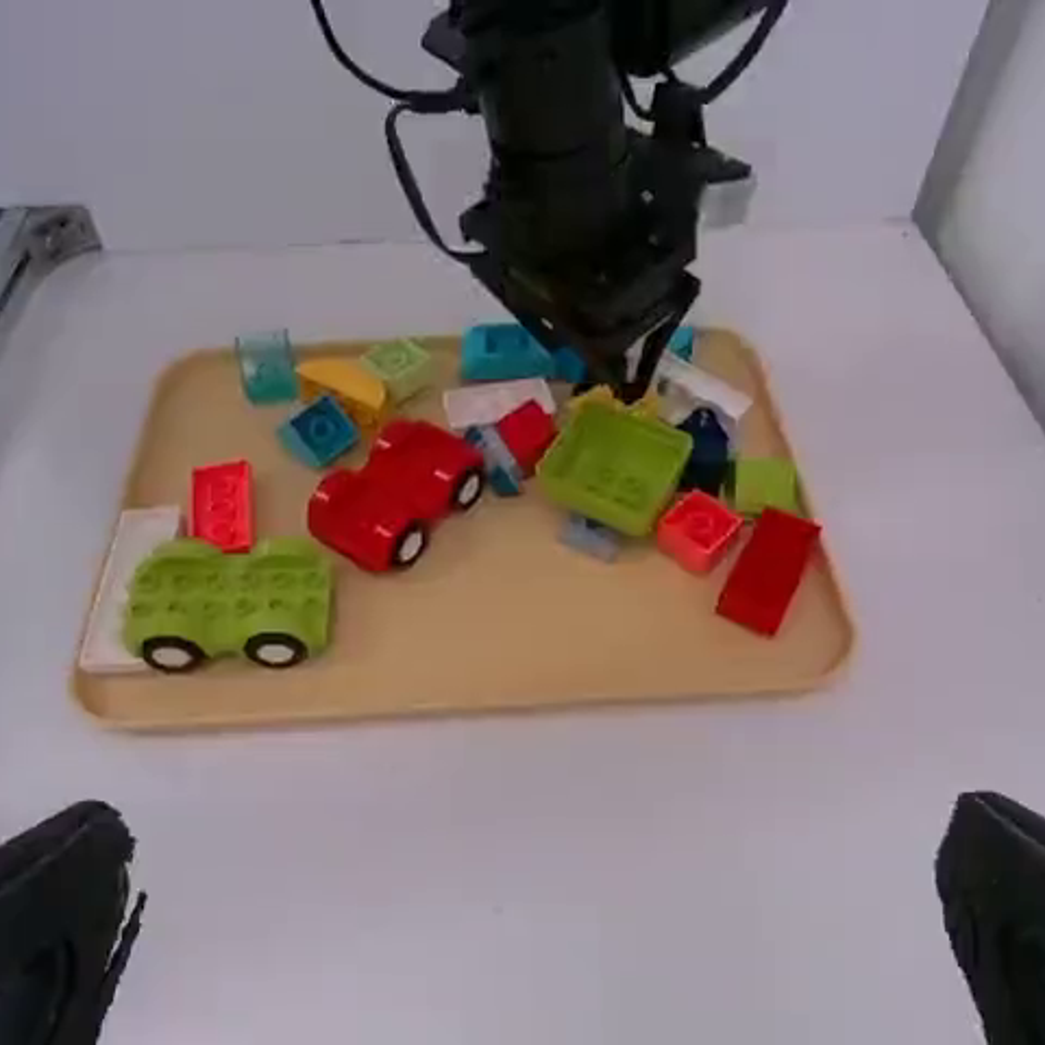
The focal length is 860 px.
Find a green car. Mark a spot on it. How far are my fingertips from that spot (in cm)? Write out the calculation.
Where the fingertips would meet: pixel (540, 845), depth ≈ 9.5 cm
Green car: pixel (231, 606), depth ≈ 41.1 cm
Forward = object depth − fingertip depth = 41.1 − 9.5 = 31.6 cm
Right of the fingertips ≈ -14.6 cm
Down from the fingertips ≈ 0.1 cm
Straight-line distance = √(forward² + right² + down²) = √(31.6² + (-14.6)² + 0.1²) = 34.8 cm
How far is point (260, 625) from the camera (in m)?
0.399
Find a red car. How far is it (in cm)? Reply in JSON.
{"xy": [392, 495], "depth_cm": 44.9}
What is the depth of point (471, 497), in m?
0.477
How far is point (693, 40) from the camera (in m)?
0.333
